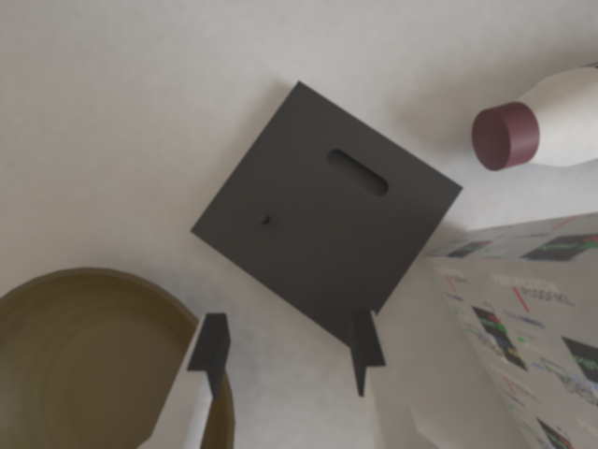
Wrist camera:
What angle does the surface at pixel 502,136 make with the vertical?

Around 0°.

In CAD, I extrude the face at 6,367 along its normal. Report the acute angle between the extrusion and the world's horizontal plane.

Around 44°.

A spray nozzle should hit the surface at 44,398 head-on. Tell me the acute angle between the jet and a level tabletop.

Around 60°.

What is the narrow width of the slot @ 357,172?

Around 1.0 centimeters.

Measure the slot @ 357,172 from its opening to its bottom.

Around 0.8 centimeters.

